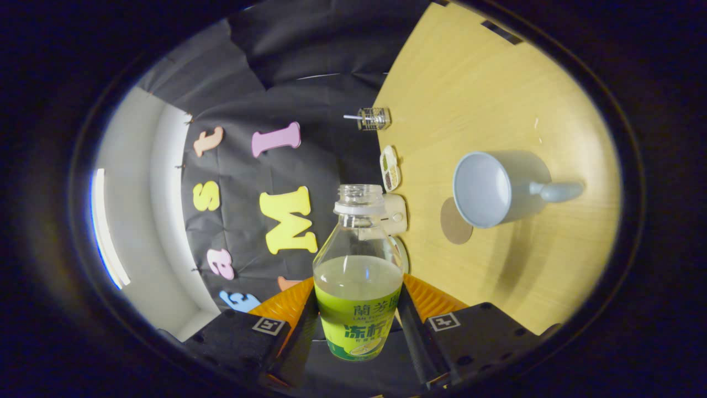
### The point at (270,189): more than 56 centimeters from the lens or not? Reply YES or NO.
YES

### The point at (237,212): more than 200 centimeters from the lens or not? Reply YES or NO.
NO

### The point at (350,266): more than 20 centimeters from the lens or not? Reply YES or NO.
NO

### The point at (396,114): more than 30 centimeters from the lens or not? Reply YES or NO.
YES

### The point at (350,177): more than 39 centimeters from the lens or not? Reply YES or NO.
YES

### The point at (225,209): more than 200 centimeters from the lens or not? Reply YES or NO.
NO

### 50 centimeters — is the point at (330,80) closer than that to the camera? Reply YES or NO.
NO

